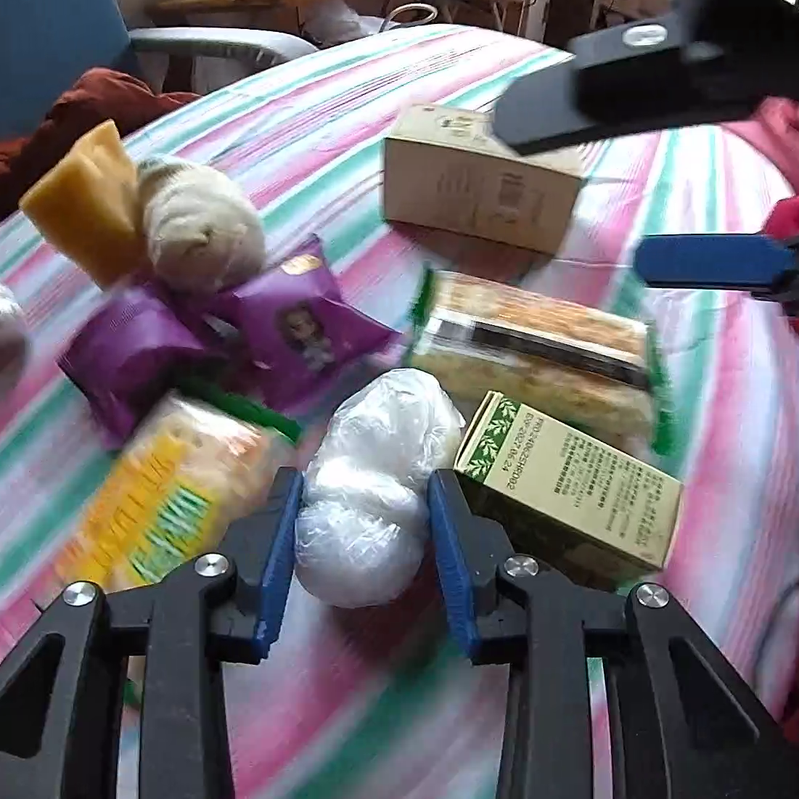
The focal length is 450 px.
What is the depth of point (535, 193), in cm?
18.8
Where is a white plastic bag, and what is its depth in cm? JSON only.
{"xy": [363, 515], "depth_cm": 10.4}
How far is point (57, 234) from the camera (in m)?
0.157
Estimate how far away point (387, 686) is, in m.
0.107
